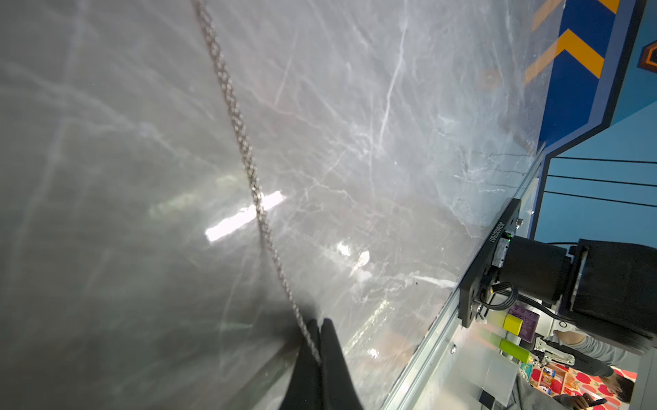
### In this photo, does the spot at 304,359 lie less than 5 inches from the point the shot was taken from? (yes/no)
yes

### i need the depth for the spot at 375,298
Use a full sentence.
The distance between the camera and the spot at 375,298 comes out to 5.0 inches.

### Which has the larger depth value, the spot at 552,184 or the spot at 276,71? Use a full sentence.
Seen from the camera, of the spot at 552,184 and the spot at 276,71 the further one is the spot at 552,184.

### Work out how far the spot at 522,66 is from the camera's viewpoint. Use a full sentence.
The distance between the camera and the spot at 522,66 comes out to 9.2 inches.

### How much is the distance from the spot at 522,66 to the spot at 213,325? Use a full sentence.
The segment joining the spot at 522,66 and the spot at 213,325 has a length of 13.1 inches.

### Work out how far the spot at 372,362 is from the camera's viewpoint. Use a full sentence.
The distance between the camera and the spot at 372,362 comes out to 5.5 inches.

### How far from the camera would you say the spot at 213,325 is? Use a full sentence.
In this image, the depth of the spot at 213,325 is roughly 2.6 inches.

